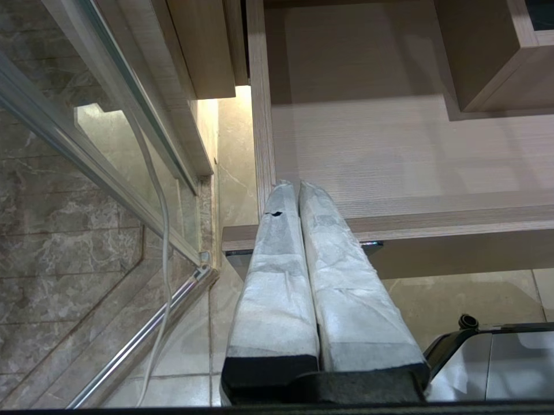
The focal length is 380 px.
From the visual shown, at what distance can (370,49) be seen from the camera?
52.1 centimetres

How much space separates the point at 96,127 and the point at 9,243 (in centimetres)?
54.2

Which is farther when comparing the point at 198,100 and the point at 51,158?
the point at 51,158

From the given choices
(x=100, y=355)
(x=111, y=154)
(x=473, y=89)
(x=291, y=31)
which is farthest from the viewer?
(x=100, y=355)

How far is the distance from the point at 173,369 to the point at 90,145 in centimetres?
48.5

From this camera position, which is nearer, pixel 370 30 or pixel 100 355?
pixel 370 30

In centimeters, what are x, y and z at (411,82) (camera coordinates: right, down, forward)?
(18.0, -16.8, 50.7)

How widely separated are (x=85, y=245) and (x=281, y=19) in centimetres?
51.3

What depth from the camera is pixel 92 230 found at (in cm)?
68.0

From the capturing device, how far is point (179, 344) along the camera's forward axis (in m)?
0.64

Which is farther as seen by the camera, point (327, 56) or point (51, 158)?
point (51, 158)

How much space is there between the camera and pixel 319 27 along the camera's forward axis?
53.0 centimetres

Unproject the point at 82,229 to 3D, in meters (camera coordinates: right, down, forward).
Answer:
(-0.365, 0.041, 0.680)

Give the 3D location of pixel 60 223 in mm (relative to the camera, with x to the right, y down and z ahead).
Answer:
(-408, 32, 682)

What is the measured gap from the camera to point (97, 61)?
30.0cm

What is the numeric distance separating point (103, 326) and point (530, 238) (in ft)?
2.05

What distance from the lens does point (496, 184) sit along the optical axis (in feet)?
1.53

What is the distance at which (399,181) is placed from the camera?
464 millimetres

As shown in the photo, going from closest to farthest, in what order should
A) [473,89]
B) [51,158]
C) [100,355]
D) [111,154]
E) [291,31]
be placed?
1. [111,154]
2. [473,89]
3. [291,31]
4. [100,355]
5. [51,158]

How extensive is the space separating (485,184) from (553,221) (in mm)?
242

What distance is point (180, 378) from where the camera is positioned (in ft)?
2.03

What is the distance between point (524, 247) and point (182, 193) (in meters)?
0.48

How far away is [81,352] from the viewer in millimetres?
604
